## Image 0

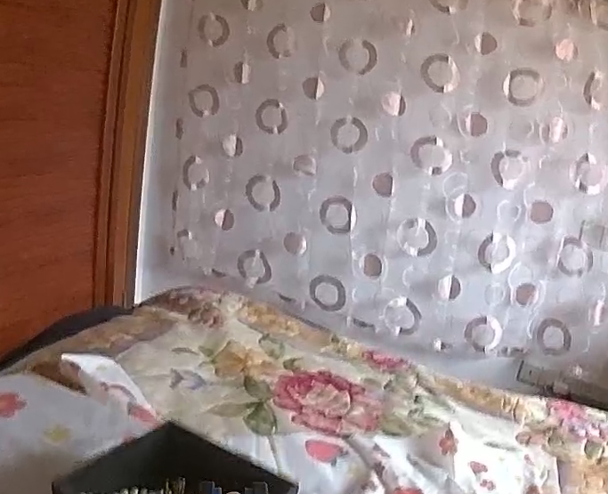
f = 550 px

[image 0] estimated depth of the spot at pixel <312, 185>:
2.2 m
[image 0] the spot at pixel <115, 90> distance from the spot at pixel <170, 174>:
1.1 m
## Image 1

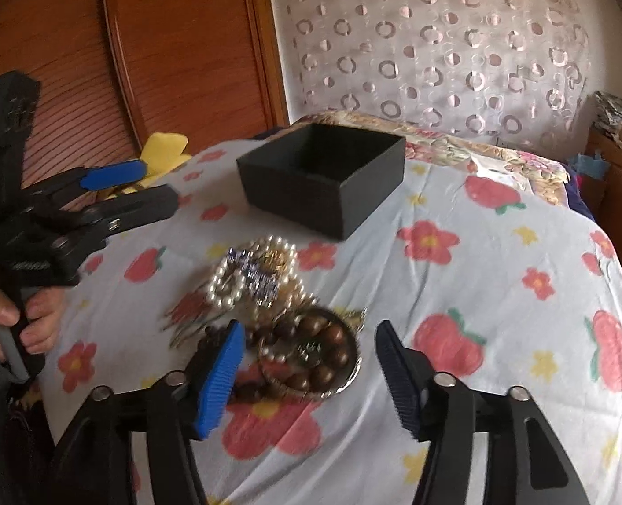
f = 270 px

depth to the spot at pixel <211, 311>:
0.2 m
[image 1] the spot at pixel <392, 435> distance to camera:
0.1 m
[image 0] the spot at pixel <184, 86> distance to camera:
2.3 m
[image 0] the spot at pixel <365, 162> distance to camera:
2.1 m
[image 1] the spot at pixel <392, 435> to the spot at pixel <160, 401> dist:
0.1 m
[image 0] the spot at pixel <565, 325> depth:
1.9 m
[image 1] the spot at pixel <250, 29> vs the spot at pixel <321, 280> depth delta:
0.7 m
